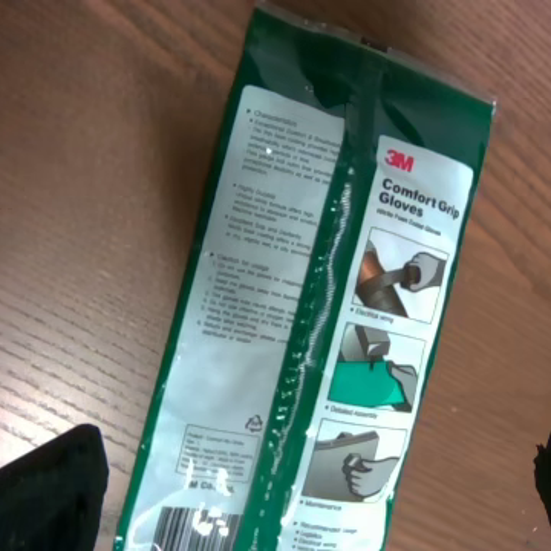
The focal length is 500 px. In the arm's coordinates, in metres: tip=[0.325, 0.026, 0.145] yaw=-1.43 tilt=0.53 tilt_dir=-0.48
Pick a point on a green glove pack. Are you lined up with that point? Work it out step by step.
Green glove pack: at (346, 167)
Where the gripper would land: (220, 339)
Error right in the picture ≈ 0.059 m
Error up in the picture ≈ 0.082 m
Picture right, in the arm's axes = (cos(yaw), sin(yaw)) = (cos(-1.43), sin(-1.43)) = (0.140, -0.990)
Picture up, in the arm's axes = (-sin(yaw), cos(yaw)) = (0.990, 0.140)
Move = error right · picture right + error up · picture up = 0.059 · (0.140, -0.990) + 0.082 · (0.990, 0.140) = (0.089, -0.047) m
Target = tip + move = (0.325, 0.026) + (0.089, -0.047) = (0.414, -0.021) m
Length of the move = √(0.089² + (-0.047)²) = 0.101 m
Lined up (within 0.02 m)? 0.101 ≥ 0.02, so no
